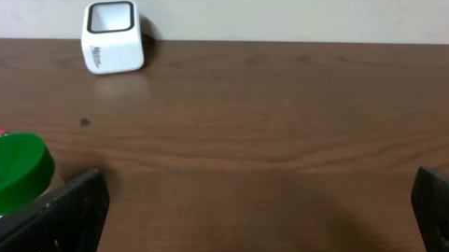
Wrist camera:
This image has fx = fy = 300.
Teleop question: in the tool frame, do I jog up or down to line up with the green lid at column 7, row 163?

To aim directly at the green lid at column 7, row 163, the end effector must shift, in its own frame, down.

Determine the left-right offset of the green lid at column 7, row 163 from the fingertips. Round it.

Relative to the jaws, the side-to-side position of the green lid at column 7, row 163 is 17 centimetres left.

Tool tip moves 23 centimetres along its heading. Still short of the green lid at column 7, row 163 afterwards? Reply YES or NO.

NO

